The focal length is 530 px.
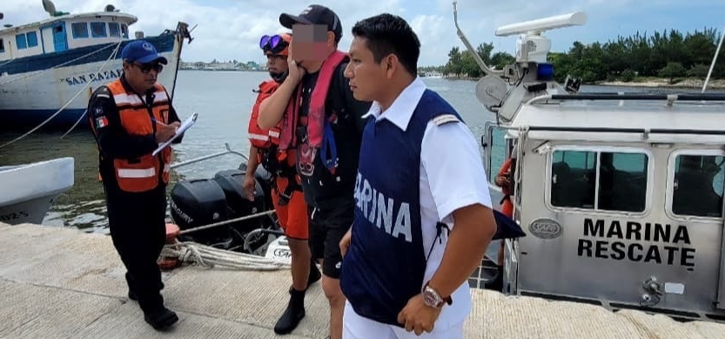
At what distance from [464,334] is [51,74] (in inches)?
992

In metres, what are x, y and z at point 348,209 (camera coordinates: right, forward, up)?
(-0.06, 2.37, -0.18)

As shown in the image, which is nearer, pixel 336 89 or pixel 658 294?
pixel 336 89

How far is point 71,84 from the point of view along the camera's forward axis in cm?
2348

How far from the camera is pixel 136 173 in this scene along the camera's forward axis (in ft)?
9.84

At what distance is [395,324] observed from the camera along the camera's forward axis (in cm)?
170

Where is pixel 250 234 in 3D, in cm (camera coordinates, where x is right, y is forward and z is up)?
(-123, 582, -71)

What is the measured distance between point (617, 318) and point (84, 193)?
13404 millimetres

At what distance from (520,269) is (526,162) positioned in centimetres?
105

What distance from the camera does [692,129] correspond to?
467 cm

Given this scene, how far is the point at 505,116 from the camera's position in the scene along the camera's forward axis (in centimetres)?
655

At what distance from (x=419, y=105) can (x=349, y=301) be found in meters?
0.69

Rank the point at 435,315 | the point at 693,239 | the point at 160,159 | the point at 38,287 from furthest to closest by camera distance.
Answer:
the point at 693,239 → the point at 38,287 → the point at 160,159 → the point at 435,315

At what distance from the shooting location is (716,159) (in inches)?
185

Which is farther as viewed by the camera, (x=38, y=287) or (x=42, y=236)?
(x=42, y=236)

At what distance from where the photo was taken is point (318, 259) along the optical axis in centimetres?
267

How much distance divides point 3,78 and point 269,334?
2647 centimetres

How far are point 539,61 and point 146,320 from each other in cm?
522

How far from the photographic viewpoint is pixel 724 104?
5090 mm

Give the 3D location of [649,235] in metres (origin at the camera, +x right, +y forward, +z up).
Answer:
(2.60, 4.89, -0.60)

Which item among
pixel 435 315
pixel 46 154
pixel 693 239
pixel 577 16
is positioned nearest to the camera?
pixel 435 315

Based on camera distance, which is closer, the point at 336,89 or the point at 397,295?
the point at 397,295

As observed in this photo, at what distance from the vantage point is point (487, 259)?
6.61m
